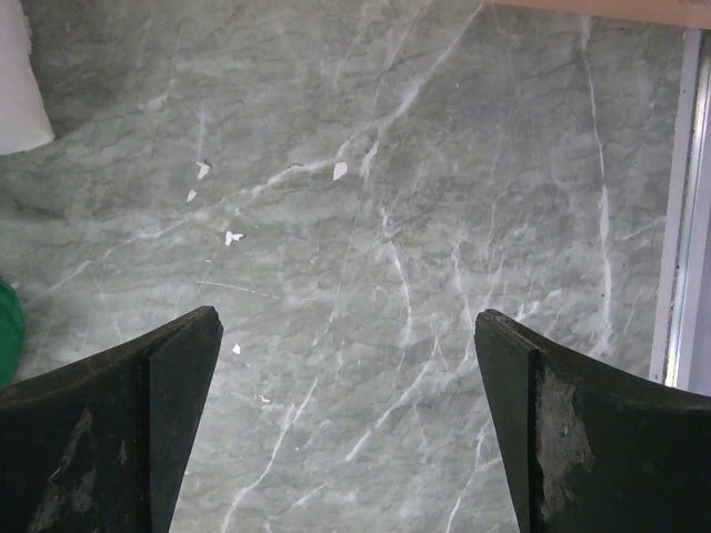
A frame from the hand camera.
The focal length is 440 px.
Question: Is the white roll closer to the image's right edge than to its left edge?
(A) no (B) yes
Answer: A

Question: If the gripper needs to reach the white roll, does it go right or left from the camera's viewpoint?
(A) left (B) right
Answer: A

